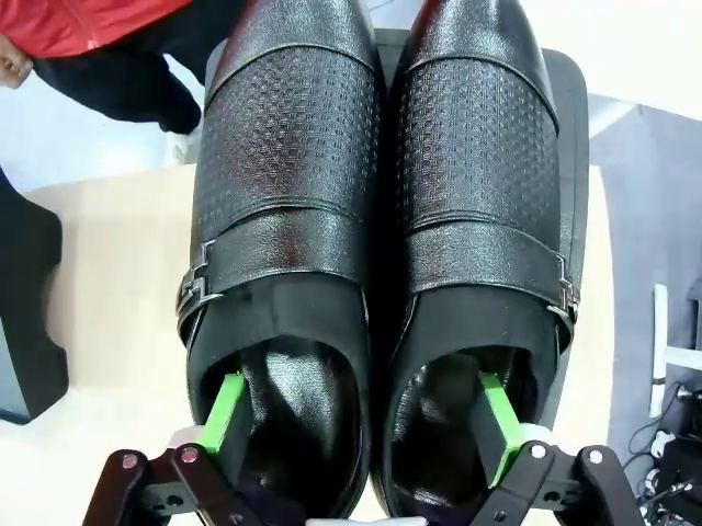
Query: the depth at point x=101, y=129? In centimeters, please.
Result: 102.5 centimeters.
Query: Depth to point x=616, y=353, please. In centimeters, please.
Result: 109.2 centimeters.
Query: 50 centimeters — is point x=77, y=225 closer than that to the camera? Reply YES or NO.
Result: YES.
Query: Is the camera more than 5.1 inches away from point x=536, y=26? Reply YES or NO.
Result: YES.
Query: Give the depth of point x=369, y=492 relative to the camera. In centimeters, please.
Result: 27.8 centimeters.
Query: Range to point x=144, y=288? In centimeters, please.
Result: 29.1 centimeters.
